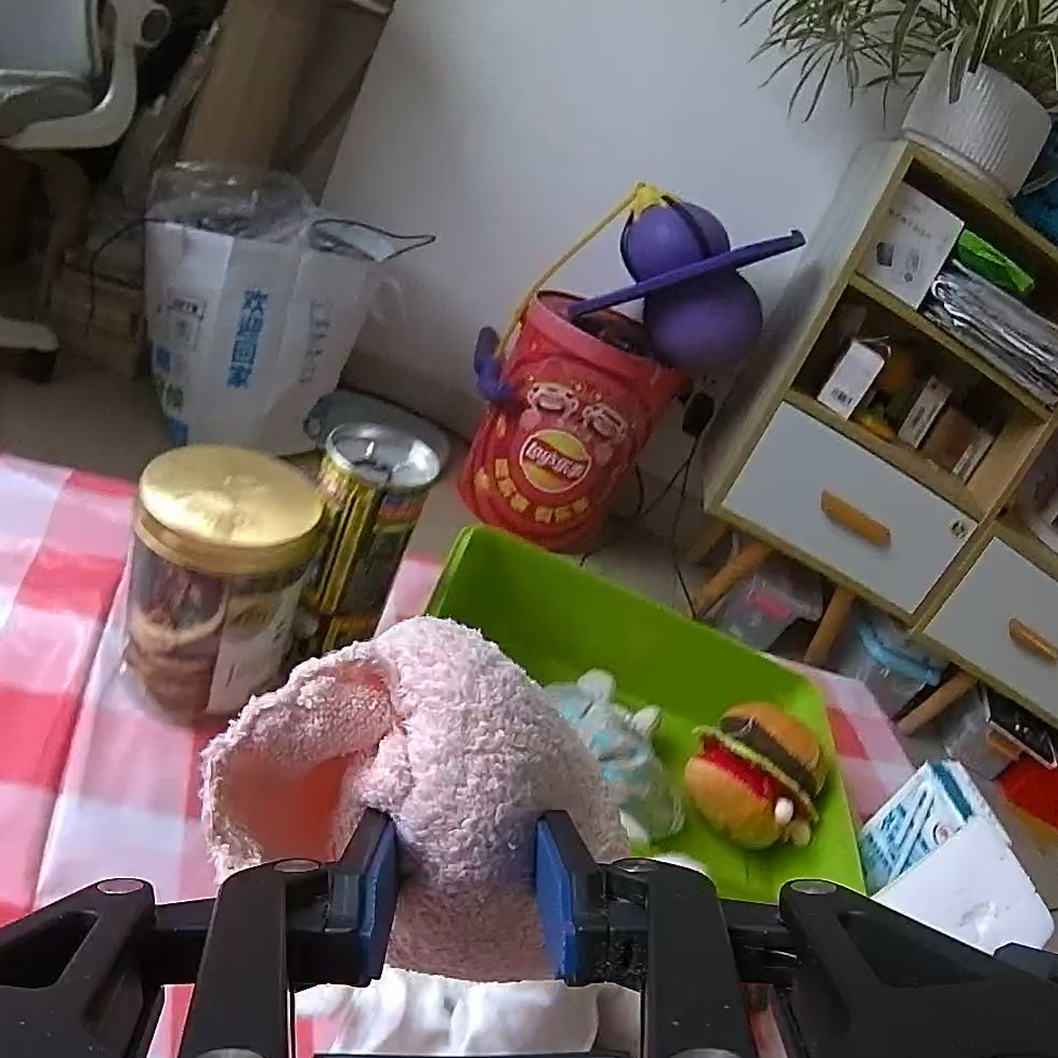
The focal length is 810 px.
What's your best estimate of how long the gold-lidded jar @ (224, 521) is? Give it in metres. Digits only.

0.124

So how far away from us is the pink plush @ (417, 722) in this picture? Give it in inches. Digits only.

5.5

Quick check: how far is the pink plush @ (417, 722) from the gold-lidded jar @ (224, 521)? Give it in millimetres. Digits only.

209

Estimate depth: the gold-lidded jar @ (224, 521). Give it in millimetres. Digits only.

316

